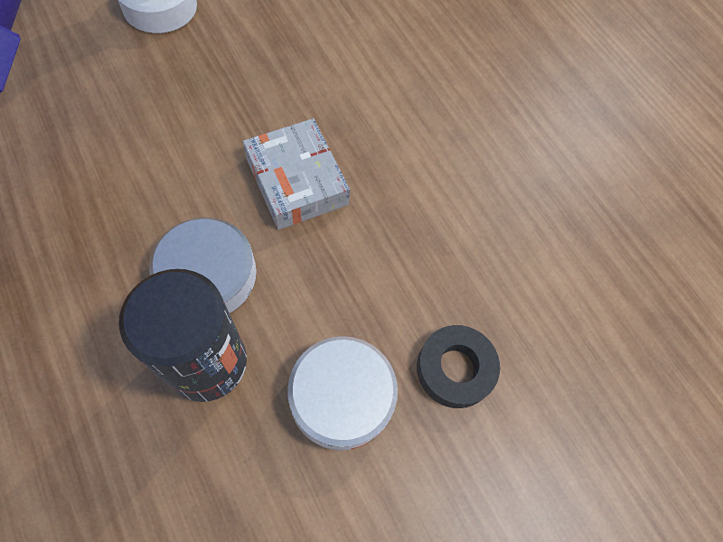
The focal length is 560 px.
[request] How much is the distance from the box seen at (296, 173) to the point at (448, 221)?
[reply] My estimate is 15.0 cm.
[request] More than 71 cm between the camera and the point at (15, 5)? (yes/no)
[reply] No
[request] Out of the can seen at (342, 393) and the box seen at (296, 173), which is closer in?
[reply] That would be the can.
